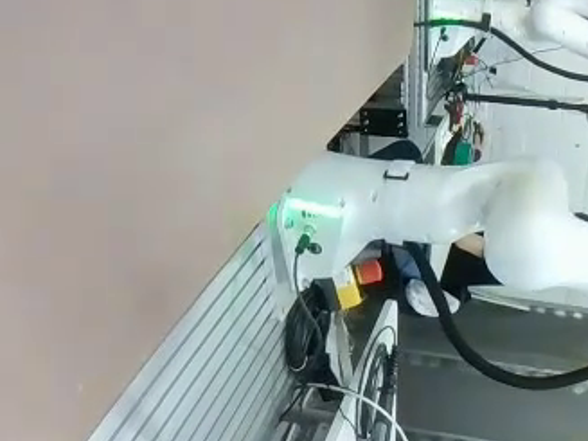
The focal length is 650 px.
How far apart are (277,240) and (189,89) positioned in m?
0.509

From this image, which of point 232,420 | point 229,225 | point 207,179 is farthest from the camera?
point 232,420

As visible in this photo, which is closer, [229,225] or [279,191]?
[229,225]

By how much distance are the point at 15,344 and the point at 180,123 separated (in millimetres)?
172

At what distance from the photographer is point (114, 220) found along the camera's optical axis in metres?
0.336

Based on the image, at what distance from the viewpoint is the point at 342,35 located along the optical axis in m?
0.654

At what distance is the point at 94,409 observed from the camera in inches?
12.93

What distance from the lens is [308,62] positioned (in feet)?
1.901

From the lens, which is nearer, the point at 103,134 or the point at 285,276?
the point at 103,134

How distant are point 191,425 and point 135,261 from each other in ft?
1.402

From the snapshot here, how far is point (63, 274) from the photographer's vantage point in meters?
0.301

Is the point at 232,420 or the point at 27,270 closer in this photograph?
the point at 27,270

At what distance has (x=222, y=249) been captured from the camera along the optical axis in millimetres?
461

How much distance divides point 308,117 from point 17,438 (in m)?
0.402

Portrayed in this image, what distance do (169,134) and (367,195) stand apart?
529mm

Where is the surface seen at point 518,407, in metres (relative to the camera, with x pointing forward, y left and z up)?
(3.519, -1.300, -1.076)

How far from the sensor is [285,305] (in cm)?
97.4

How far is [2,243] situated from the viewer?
0.261 m

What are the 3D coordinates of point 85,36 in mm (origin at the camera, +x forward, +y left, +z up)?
(296, 101, 89)

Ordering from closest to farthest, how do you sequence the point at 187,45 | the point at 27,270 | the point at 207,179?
the point at 27,270
the point at 187,45
the point at 207,179

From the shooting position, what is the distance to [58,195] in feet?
0.964

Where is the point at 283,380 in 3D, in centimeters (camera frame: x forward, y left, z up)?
(100.7, 1.9, -25.1)

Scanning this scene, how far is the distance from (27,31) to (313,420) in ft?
2.901
